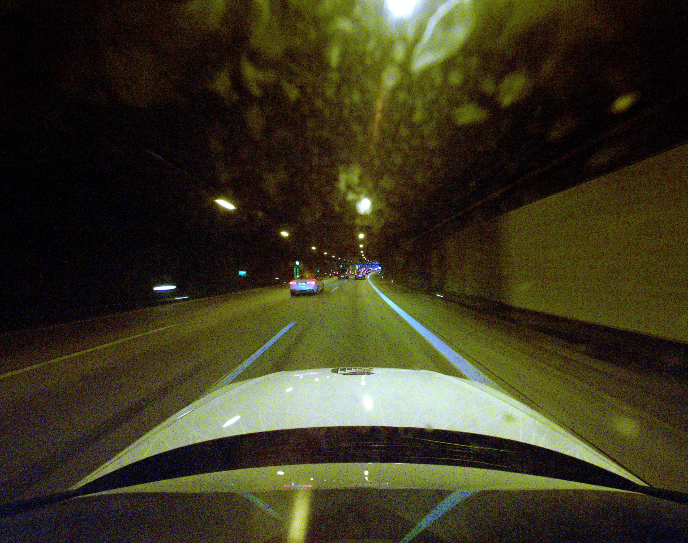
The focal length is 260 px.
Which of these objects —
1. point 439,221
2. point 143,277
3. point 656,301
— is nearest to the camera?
point 656,301

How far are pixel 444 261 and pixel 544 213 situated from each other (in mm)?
8343

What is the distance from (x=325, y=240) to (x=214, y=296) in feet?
46.8

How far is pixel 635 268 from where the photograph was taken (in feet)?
16.2

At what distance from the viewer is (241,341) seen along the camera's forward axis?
569cm

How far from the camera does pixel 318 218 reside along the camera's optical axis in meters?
20.2

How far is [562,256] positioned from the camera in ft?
21.8

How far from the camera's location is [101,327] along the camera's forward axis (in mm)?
7299

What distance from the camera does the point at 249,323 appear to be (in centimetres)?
762

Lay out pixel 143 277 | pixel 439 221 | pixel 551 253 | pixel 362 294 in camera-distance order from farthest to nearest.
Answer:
pixel 362 294
pixel 439 221
pixel 143 277
pixel 551 253

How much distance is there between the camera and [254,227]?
74.7ft

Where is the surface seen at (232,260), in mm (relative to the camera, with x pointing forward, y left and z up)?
(22679, 10217, 856)

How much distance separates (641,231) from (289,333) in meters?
7.46

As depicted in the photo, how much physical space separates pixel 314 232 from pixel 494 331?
2079cm

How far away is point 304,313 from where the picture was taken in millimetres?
9505

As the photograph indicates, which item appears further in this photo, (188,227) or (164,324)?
(188,227)

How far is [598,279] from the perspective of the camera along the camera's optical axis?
226 inches

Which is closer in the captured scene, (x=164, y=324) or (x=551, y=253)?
(x=551, y=253)

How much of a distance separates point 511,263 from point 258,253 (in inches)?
996

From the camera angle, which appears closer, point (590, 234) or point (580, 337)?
point (580, 337)

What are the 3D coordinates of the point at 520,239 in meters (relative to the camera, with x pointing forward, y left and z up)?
(8.26, -5.53, 0.98)

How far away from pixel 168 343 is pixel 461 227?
12.5 metres

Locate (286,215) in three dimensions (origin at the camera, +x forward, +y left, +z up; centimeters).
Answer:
(1867, 455, 390)
